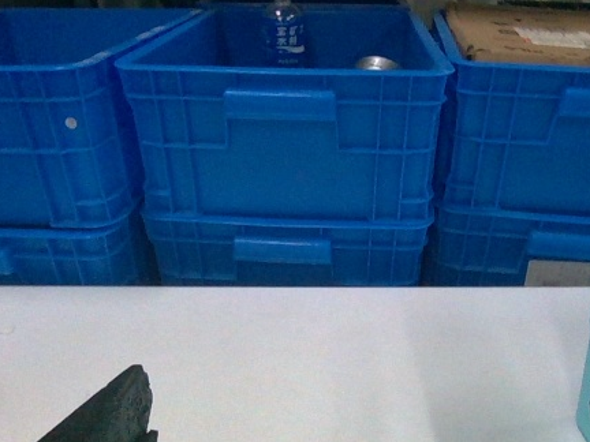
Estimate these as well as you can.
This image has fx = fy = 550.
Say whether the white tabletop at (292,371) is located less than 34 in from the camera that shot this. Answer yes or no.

Yes.

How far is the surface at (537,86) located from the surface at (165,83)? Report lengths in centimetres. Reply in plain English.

Straight-line distance, the surface at (537,86) to the surface at (165,83): 35.5 cm.

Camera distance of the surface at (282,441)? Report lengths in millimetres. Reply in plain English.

The range from the camera to the surface at (282,441) is 397 mm.

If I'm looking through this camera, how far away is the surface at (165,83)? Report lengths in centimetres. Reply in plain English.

From where the picture was taken, the surface at (165,83) is about 53.0 cm away.

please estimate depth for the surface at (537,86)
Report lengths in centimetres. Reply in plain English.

The surface at (537,86) has a depth from the camera of 53.0 cm.

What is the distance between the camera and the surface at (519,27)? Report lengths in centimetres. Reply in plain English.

The surface at (519,27) appears at a camera distance of 74.1 cm.

